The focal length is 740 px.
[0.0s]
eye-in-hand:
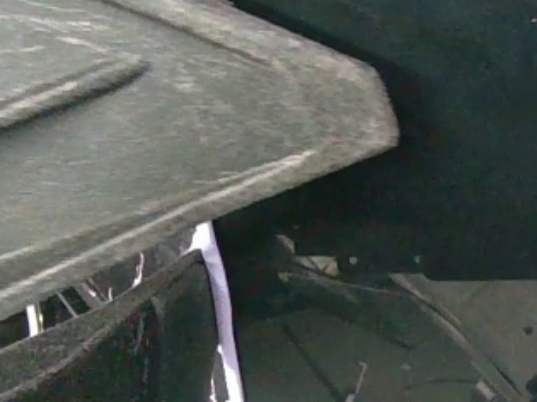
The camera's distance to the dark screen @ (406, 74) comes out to 12cm.
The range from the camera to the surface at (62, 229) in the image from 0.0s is 11cm.
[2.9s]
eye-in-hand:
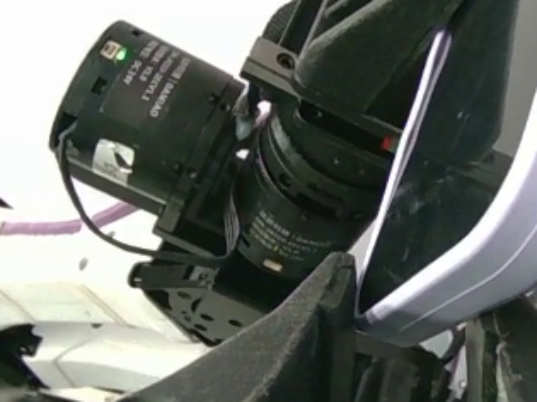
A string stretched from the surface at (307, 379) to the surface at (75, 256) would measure 33cm.
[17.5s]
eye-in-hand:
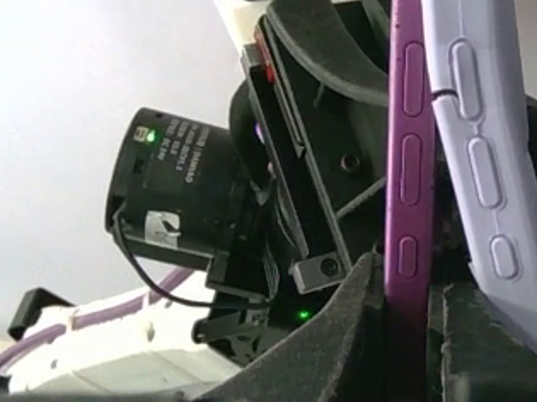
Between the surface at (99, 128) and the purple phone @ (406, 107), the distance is 68cm.
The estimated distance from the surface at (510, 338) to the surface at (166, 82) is 68cm.
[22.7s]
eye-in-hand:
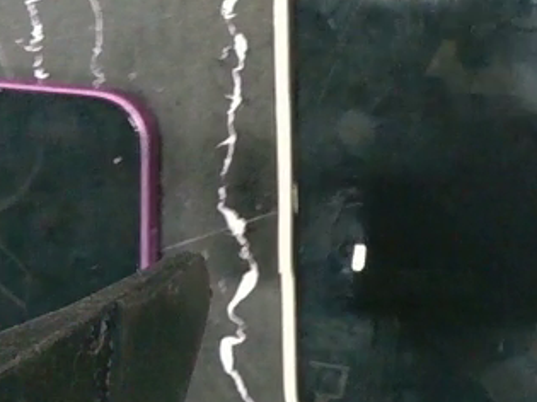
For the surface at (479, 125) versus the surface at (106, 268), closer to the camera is the surface at (479, 125).
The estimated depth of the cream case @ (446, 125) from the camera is 16cm.
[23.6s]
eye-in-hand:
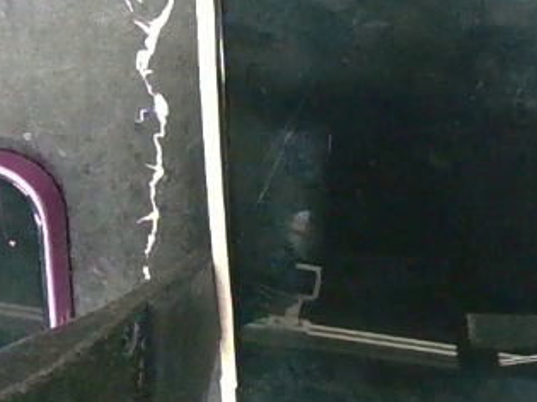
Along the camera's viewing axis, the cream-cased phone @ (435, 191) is 13cm out.
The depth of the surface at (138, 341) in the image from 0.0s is 11cm.
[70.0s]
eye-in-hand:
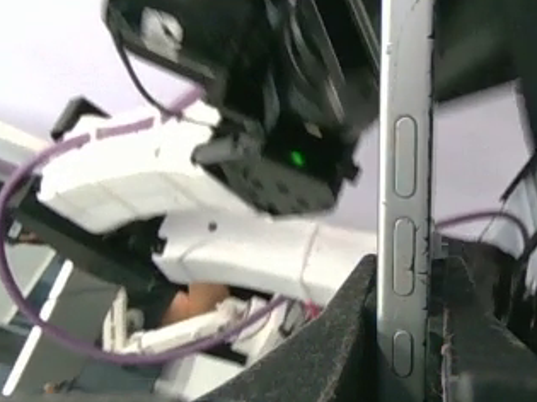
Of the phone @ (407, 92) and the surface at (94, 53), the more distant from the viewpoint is the surface at (94, 53).
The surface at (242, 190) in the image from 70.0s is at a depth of 39cm.
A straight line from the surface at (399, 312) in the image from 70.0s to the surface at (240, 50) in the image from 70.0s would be 21cm long.
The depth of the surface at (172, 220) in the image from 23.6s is 16cm.
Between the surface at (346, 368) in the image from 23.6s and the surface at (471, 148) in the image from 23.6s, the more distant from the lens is the surface at (346, 368) in the image from 23.6s.
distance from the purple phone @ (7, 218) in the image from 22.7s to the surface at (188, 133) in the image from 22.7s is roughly 5cm
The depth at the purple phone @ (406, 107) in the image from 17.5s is 12cm.
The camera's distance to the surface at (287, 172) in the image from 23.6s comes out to 14cm.
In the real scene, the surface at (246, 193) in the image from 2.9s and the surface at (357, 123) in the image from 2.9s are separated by 10cm, point to point.
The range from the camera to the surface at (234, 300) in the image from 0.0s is 14cm.
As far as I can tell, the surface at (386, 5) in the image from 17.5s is 24cm from the camera.
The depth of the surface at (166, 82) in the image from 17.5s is 75cm.
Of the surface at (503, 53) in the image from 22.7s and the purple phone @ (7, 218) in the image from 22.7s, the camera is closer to the surface at (503, 53) in the image from 22.7s.
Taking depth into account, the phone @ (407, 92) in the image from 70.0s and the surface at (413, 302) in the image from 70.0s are 3cm apart.
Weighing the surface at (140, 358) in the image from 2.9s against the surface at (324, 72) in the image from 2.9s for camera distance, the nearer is the surface at (324, 72) in the image from 2.9s.
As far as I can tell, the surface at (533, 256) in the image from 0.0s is 13cm from the camera.
